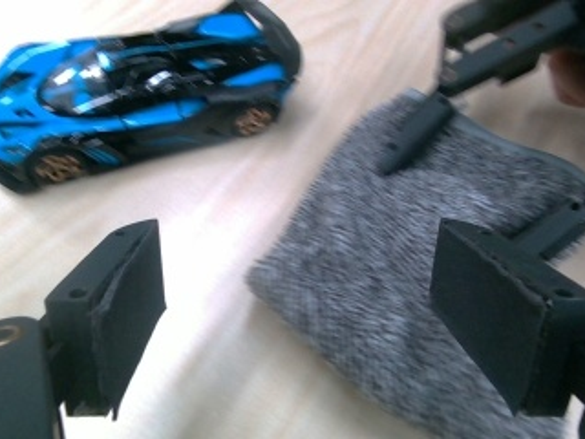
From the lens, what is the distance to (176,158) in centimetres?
18.7

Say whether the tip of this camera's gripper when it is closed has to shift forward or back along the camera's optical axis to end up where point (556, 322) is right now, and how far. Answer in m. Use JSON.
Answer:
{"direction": "back", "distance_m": 0.047}

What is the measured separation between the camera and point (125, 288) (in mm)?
76

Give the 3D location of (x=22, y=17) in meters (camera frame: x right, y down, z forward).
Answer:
(-0.156, -0.117, 0.215)

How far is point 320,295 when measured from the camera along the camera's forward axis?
0.434 feet

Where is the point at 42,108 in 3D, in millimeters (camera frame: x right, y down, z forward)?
(-106, -47, 159)

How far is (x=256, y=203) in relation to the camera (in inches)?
7.19

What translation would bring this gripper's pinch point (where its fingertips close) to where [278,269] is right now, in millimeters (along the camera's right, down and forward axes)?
(-5, 10, 27)

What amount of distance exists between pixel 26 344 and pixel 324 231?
11.7 cm

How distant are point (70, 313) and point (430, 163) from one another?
16.7 centimetres

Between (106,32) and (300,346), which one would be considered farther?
(106,32)

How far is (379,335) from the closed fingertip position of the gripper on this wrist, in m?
0.040

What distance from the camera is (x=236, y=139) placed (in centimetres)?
19.9

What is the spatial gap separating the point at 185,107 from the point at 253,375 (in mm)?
115

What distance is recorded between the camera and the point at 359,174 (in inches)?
7.24

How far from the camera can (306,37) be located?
0.249 m

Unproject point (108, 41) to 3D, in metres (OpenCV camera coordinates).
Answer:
(-0.083, -0.081, 0.173)

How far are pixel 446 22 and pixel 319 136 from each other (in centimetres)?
8.7

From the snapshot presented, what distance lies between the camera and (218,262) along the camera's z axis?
16.5 centimetres

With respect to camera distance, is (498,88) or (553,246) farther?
(498,88)

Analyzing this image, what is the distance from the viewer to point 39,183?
16.1 centimetres

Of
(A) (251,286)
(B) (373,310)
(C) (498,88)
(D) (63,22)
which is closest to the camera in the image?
(B) (373,310)

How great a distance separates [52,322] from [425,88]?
23.6cm

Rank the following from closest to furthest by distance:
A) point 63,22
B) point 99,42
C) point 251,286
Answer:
point 251,286 < point 99,42 < point 63,22

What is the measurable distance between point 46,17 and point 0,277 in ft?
0.530

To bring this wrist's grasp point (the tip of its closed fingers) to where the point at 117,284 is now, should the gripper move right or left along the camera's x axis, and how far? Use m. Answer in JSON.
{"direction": "left", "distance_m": 0.033}

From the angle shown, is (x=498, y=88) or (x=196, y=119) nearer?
(x=196, y=119)
